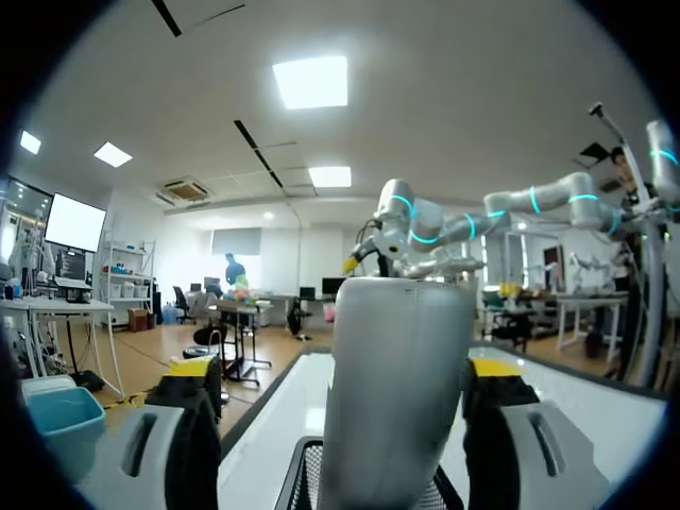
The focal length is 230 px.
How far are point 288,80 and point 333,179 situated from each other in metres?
2.00

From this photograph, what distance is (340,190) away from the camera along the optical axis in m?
3.83

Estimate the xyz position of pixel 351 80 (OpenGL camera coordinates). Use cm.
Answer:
(5.1, 156.6, -146.2)

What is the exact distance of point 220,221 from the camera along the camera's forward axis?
455.5cm

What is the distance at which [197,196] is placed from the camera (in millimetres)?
3487

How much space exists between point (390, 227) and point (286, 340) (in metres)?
3.63

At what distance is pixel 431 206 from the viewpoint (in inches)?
25.94

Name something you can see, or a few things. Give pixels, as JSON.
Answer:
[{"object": "probe", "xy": [398, 394]}]

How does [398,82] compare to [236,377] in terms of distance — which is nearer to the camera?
[398,82]

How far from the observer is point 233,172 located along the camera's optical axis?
290.9 cm

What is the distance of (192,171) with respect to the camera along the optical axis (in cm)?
264.3

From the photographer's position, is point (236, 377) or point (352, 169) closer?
point (236, 377)

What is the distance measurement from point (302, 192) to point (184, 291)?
11.587 feet

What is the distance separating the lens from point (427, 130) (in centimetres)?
208.0

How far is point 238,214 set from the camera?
433.6 centimetres

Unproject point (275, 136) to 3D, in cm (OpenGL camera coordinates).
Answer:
(-80.3, 146.1, -222.4)

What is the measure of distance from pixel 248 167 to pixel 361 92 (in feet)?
6.49

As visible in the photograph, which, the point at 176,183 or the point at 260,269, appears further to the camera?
the point at 260,269
